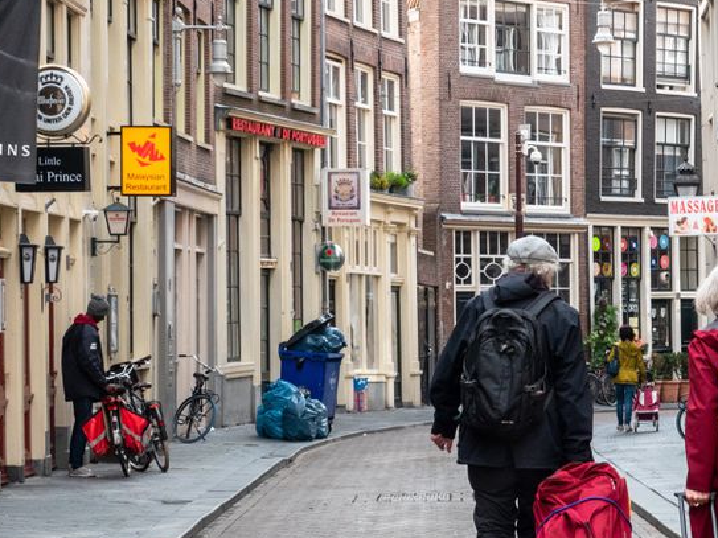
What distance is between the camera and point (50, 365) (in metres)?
24.0

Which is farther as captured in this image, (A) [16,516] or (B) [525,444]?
(A) [16,516]

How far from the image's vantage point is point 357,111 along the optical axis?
4512cm

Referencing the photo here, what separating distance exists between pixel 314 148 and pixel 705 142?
8.04 metres

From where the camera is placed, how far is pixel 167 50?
103ft

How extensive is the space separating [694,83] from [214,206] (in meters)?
24.1

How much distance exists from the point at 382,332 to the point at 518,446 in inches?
1447

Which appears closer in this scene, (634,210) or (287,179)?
(287,179)

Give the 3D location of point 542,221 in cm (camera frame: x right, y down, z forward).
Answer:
(457, -119, 5285)

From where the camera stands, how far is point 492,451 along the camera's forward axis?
30.4 ft

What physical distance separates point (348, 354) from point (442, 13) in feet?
36.9

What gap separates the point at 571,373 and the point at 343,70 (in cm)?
3496

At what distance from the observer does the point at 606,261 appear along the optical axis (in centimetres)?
5389

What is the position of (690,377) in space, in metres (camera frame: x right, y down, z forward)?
(1.33, 0.44, 8.49)

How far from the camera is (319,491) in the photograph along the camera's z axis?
21.4 metres

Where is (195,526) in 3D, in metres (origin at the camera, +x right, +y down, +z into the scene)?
(-1.26, 1.98, 16.49)

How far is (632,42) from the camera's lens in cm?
5492

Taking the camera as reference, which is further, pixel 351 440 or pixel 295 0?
pixel 295 0

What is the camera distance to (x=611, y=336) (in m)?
47.8

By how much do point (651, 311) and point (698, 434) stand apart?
45.7 metres

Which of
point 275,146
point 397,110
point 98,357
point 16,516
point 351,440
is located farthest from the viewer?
point 397,110

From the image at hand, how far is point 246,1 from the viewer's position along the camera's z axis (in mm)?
37267

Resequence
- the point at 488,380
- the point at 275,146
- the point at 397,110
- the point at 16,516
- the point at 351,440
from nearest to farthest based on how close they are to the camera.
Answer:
the point at 488,380 → the point at 16,516 → the point at 351,440 → the point at 275,146 → the point at 397,110
